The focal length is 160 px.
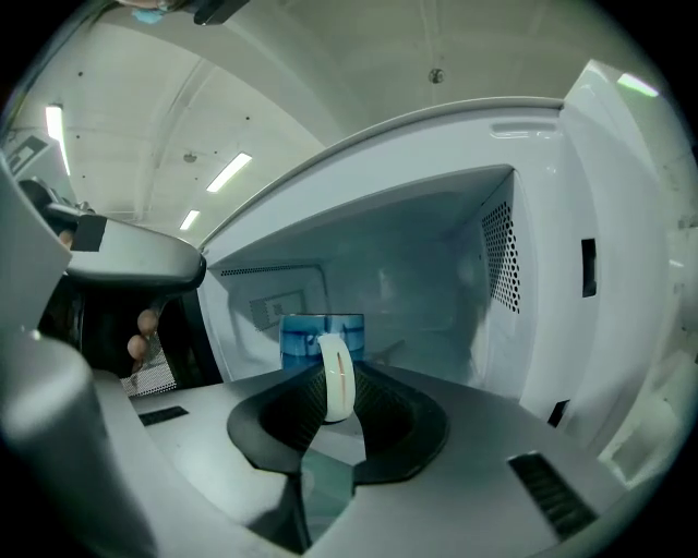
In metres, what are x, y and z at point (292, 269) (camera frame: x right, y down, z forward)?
(-0.112, -0.019, 0.330)

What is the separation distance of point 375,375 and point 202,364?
22.5 cm

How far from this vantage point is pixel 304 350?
111 mm

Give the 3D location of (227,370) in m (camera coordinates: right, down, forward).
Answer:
(-0.164, 0.125, 0.181)

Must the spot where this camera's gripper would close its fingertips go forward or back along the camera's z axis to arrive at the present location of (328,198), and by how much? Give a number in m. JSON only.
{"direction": "back", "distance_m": 0.027}

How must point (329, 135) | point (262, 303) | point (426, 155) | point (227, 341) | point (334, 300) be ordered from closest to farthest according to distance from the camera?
point (426, 155)
point (227, 341)
point (262, 303)
point (334, 300)
point (329, 135)

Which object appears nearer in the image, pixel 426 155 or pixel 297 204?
pixel 426 155

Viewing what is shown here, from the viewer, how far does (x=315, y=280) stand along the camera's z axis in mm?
392

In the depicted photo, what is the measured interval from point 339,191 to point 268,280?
24.4cm

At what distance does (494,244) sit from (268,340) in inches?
12.57

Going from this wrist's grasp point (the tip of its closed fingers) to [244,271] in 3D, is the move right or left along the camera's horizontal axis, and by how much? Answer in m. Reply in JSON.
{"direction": "left", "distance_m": 0.147}

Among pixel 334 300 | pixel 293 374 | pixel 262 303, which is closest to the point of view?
pixel 293 374

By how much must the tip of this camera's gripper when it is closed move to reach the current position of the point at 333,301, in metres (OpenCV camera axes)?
(-0.028, 0.003, 0.303)

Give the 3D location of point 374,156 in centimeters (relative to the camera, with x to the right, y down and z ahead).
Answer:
(1.3, -5.6, 6.5)

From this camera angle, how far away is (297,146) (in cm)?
239.3

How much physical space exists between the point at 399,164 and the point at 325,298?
1.201ft

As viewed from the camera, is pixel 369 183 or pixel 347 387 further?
pixel 347 387

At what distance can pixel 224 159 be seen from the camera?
217.0 centimetres

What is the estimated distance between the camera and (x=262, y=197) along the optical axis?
0.334 ft

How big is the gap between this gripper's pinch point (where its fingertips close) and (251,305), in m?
0.197

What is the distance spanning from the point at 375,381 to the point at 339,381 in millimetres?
29

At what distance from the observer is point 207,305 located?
6.89 inches

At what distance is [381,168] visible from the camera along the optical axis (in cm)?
6.5

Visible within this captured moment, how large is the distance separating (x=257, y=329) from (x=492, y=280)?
30.3 cm

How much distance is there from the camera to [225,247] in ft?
0.448

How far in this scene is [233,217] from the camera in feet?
0.395

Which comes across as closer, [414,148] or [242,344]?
[414,148]
